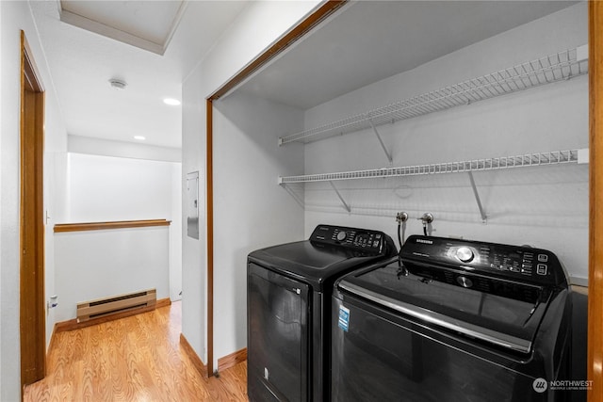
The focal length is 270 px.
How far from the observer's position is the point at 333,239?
1.95 m

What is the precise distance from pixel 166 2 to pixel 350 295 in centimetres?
178

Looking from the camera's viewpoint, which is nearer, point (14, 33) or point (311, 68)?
point (14, 33)

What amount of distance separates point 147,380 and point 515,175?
8.90 feet

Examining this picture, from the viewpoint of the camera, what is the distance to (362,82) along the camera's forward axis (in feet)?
6.27

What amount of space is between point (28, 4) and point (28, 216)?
1307 mm

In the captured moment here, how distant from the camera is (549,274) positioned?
1.04 metres

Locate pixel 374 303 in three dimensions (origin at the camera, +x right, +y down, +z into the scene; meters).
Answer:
(0.27, 0.37, 0.97)

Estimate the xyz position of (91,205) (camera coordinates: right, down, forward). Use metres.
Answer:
(-2.97, 0.07, 3.78)

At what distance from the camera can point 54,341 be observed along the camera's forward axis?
8.33 ft

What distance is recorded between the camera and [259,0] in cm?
133

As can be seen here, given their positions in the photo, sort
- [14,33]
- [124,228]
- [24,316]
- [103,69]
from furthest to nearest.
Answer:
[124,228], [103,69], [24,316], [14,33]

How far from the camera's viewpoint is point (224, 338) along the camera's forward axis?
208 centimetres

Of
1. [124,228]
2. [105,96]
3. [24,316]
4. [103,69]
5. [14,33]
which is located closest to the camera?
[14,33]

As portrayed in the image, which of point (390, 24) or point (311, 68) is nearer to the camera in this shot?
point (390, 24)

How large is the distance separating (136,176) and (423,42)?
4.15 meters

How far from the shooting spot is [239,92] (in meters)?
2.12

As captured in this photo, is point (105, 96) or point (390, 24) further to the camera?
point (105, 96)

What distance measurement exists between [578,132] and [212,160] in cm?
201

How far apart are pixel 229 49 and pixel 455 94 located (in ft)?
4.21

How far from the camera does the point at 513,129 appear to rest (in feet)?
4.27

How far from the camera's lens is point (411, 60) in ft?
5.24

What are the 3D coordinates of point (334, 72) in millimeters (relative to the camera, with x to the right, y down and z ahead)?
(224, -858, 1787)
